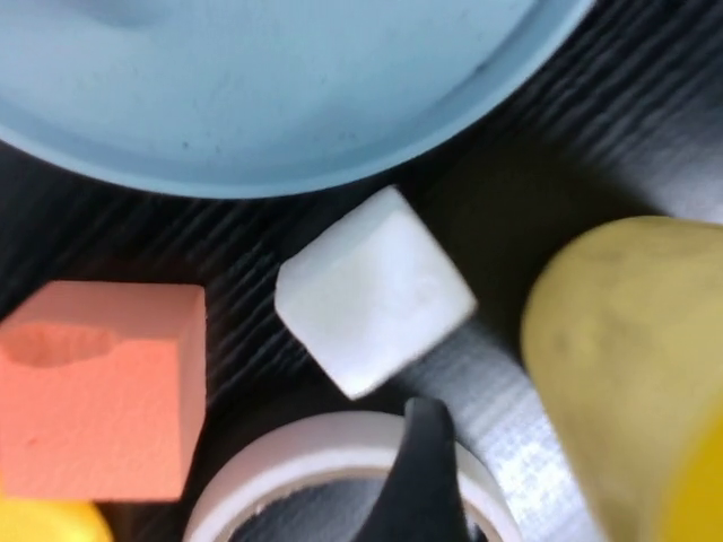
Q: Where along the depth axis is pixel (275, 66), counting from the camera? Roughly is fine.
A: Close to 18 cm.
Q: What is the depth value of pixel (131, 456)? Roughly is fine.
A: Somewhere near 16 cm.
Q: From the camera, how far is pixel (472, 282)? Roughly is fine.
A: Roughly 20 cm.
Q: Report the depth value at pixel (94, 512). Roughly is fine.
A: Estimated at 18 cm.
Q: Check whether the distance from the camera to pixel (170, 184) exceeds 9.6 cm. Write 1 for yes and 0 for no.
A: 1
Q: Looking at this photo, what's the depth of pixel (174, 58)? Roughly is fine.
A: Roughly 18 cm.
